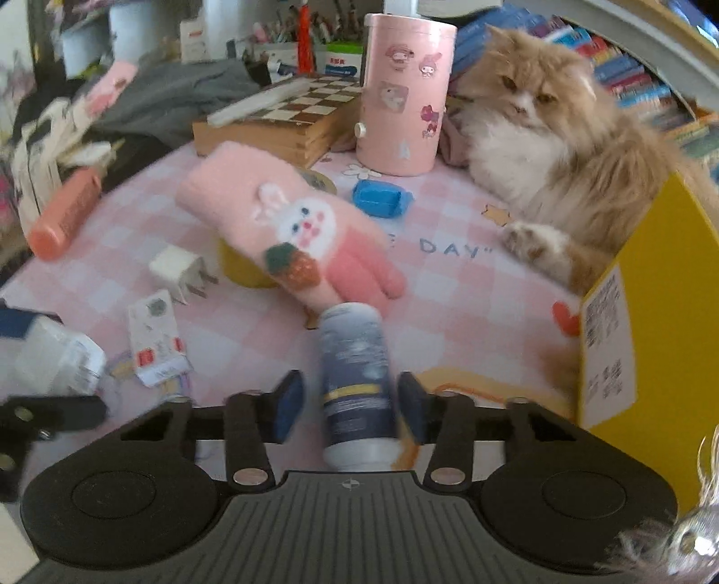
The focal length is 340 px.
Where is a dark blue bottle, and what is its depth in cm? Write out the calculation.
Pixel: (355, 382)
Edge pixels: (321, 388), (393, 385)
Apparent span = √((393 − 321)² + (388 − 385)²) = 72 px
True span ≈ 2.7 cm
Distance from the camera = focal length × true span ÷ apparent span = 340 × 2.7 ÷ 72 = 12.8 cm
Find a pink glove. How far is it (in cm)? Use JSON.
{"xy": [296, 225], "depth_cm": 17.2}
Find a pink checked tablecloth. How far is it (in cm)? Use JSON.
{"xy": [450, 287], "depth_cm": 22.0}
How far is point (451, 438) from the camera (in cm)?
7.0
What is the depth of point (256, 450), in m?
0.065
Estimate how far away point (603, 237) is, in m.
0.211
